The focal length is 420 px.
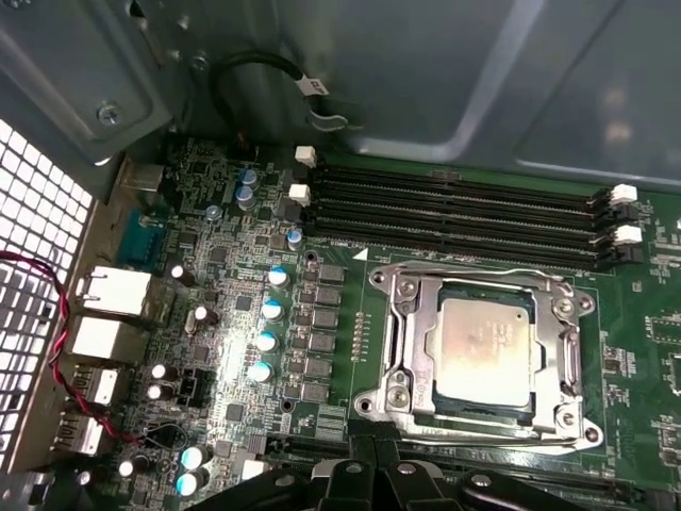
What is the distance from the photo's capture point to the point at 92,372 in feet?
0.54

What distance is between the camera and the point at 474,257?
0.20 m

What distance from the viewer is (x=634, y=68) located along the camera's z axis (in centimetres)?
14.4

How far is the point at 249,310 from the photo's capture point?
0.617 feet

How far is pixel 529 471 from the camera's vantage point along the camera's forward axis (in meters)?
0.17

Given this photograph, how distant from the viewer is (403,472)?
11.1 cm

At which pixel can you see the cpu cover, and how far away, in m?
[400,351], 0.178 m

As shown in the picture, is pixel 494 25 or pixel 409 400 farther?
pixel 409 400

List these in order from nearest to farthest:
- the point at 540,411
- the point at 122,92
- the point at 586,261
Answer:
1. the point at 122,92
2. the point at 540,411
3. the point at 586,261

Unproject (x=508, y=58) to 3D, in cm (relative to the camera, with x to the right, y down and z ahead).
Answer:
(6.0, -7.2, 14.9)

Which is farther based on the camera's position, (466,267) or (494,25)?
(466,267)

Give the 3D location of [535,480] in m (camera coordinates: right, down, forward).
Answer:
(0.078, 0.087, 0.165)

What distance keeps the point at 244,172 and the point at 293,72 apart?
0.05m

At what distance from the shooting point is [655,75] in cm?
14.6

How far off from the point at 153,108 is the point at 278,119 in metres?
0.06

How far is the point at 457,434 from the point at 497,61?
5.72 inches

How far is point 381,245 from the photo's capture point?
0.20m

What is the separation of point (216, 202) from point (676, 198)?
228 mm
